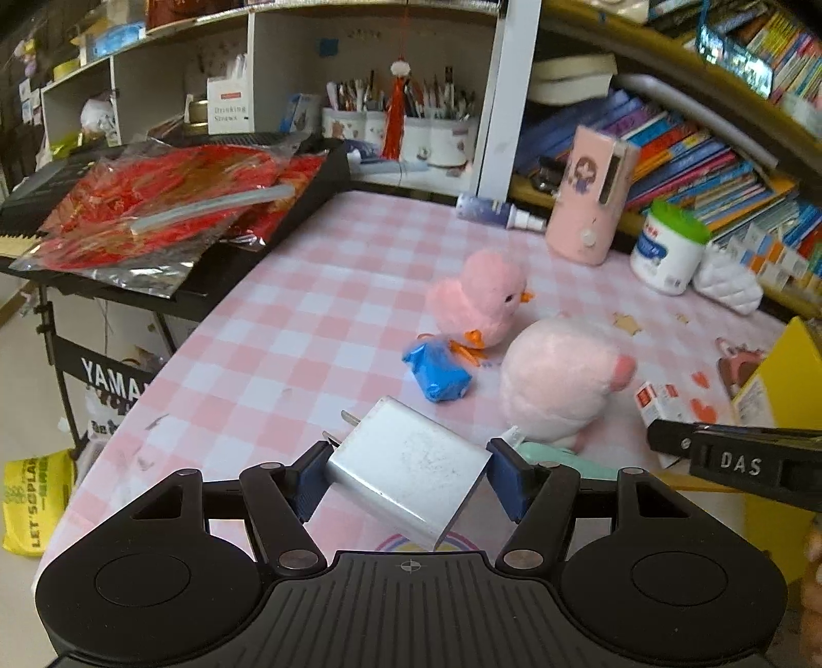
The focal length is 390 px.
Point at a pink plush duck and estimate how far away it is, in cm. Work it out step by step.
Pixel: (475, 304)
Edge pixels: (446, 334), (514, 263)
Apparent size = √((514 - 446)² + (334 - 263)²) = 98 px
Physical size ≈ 7.1 cm
Depth = focal length · physical size / apparent size = 390 · 7.1 / 98 = 28.3 cm
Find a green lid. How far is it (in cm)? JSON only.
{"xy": [672, 217], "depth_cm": 37.3}
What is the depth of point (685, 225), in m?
0.36
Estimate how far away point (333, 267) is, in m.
0.38
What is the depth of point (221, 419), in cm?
23.5
